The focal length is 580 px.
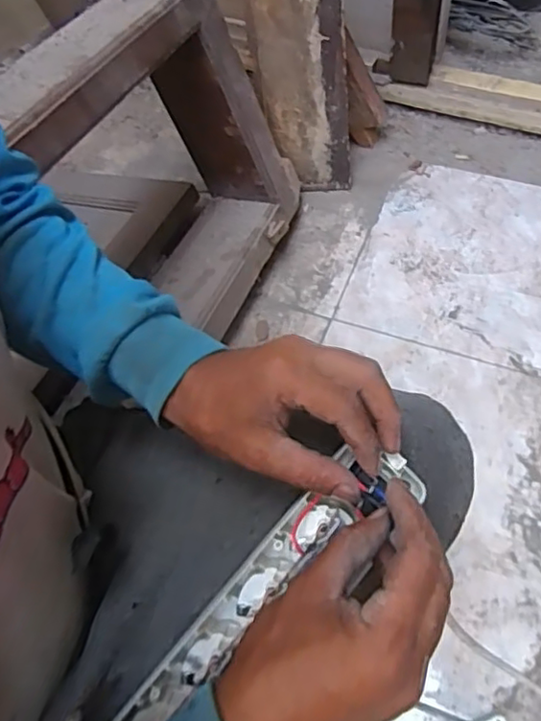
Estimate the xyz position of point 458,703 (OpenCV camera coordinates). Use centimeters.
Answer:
(19.6, 32.6, 66.4)

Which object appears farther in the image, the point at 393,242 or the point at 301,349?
the point at 393,242

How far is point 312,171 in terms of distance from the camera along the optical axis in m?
0.99

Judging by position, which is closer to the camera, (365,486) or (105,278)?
(365,486)

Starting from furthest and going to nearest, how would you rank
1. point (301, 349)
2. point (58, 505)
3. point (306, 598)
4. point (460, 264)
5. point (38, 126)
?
point (460, 264) > point (38, 126) > point (58, 505) > point (301, 349) > point (306, 598)

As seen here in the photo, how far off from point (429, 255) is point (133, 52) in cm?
55.4

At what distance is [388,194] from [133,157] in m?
0.51

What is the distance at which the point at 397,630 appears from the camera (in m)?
0.28

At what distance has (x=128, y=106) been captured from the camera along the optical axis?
1205 millimetres

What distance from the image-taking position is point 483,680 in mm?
669

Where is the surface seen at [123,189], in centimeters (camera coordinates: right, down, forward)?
(-24.3, -29.6, 98.4)

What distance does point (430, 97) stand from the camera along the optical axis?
105.4 centimetres

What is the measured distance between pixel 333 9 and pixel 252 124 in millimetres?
221

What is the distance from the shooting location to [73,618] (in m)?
0.43

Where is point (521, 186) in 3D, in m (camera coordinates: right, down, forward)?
(0.460, -0.320, 0.977)

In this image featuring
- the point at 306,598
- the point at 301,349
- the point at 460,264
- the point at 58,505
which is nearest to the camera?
the point at 306,598

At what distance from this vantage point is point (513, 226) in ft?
3.07

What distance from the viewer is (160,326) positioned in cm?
40.0

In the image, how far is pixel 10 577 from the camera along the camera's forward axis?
1.196 feet

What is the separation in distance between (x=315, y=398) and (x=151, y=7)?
1.766ft

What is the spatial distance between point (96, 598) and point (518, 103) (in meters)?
1.02

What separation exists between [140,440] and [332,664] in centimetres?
24.3
